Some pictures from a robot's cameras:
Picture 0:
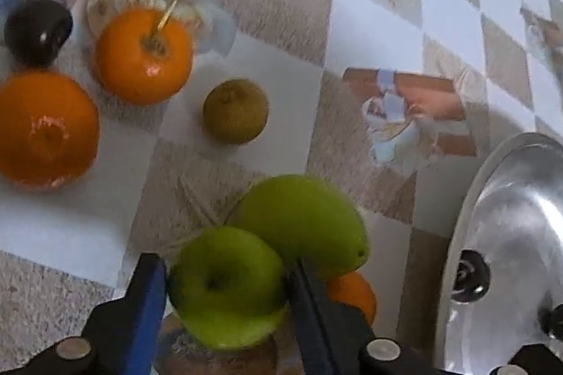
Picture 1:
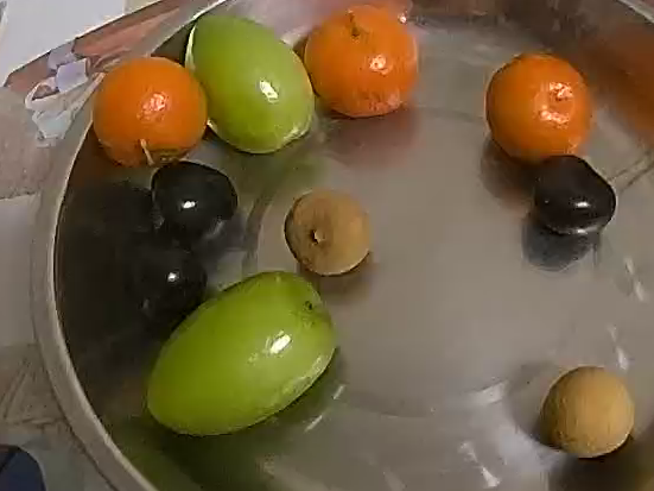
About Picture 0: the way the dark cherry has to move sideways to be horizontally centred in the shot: right.
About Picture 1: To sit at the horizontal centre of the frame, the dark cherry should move left.
